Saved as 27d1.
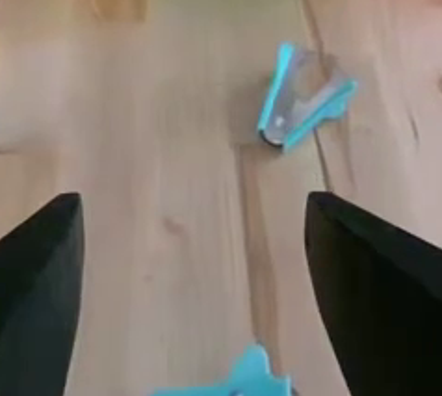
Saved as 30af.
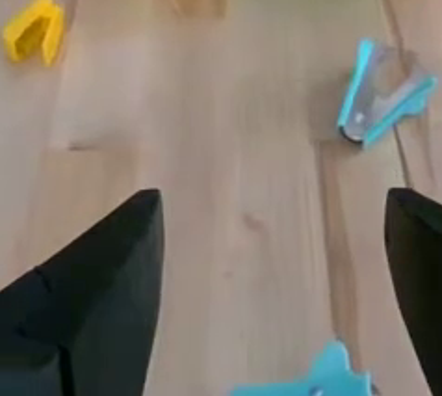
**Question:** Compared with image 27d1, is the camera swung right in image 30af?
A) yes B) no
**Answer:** B

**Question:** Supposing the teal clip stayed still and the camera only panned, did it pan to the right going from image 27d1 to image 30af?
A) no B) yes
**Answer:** A

